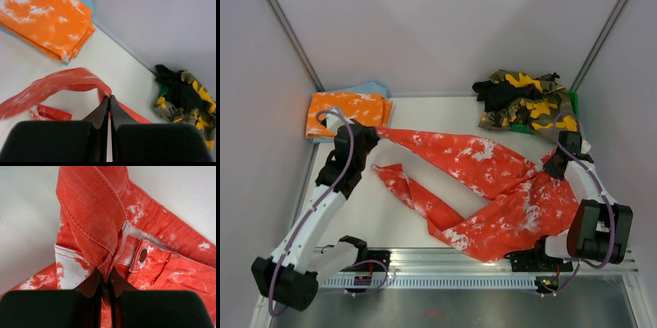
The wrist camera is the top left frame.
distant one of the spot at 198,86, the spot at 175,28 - The spot at 198,86.
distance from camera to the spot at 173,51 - 599 mm.
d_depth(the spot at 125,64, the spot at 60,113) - 235 mm.
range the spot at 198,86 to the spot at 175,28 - 310 mm.
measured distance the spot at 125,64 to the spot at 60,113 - 354 mm.
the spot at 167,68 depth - 666 mm.
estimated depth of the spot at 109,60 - 552 mm.
